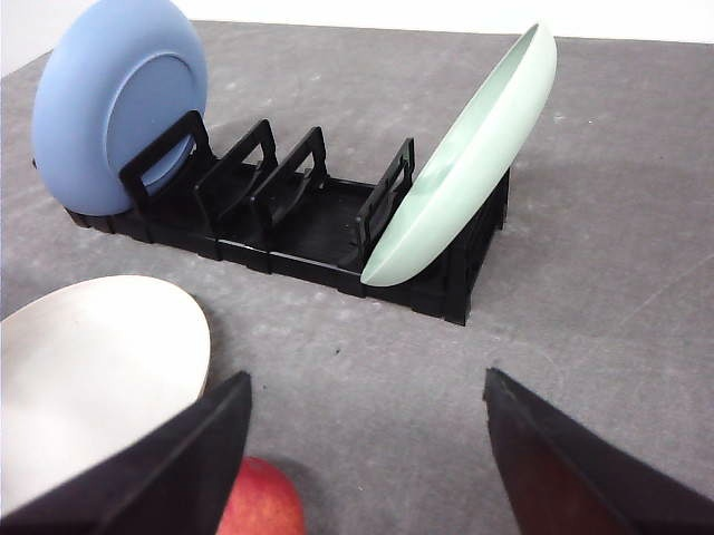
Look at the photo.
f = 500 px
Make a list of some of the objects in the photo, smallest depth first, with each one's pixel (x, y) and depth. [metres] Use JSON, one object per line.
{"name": "red apple", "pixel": [262, 501], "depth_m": 0.232}
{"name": "light green plate", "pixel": [471, 159], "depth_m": 0.244}
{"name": "blue plate", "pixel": [124, 71], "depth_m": 0.373}
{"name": "white plate", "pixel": [89, 368], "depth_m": 0.377}
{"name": "black dish rack", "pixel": [291, 217], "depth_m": 0.449}

